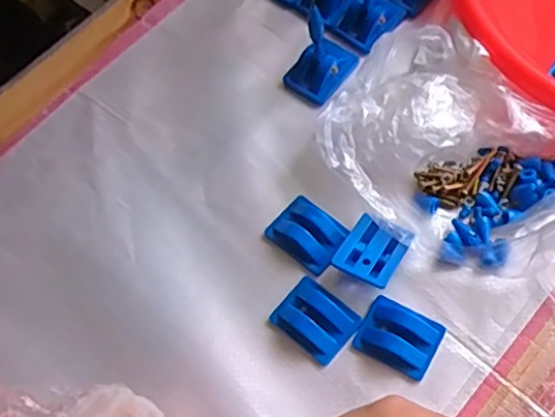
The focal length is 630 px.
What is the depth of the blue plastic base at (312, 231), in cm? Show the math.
Endpoints: (273, 220), (330, 264)
Physical span ≈ 4.3 cm
Apparent span = sqrt((330 - 273)^2 + (264 - 220)^2) = 72 px
Distance = focal length * physical span / apparent span = 630 * 4.3 / 72 = 37.6 cm
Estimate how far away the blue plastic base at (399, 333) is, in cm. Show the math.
Endpoints: (363, 319), (434, 356)
Physical span ≈ 4.5 cm
Apparent span = sqrt((434 - 363)^2 + (356 - 319)^2) = 80 px
Distance = focal length * physical span / apparent span = 630 * 4.5 / 80 = 35.4 cm
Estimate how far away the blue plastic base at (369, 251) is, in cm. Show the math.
Endpoints: (385, 227), (355, 278)
Physical span ≈ 3.4 cm
Apparent span = sqrt((385 - 355)^2 + (278 - 227)^2) = 59 px
Distance = focal length * physical span / apparent span = 630 * 3.4 / 59 = 36.3 cm
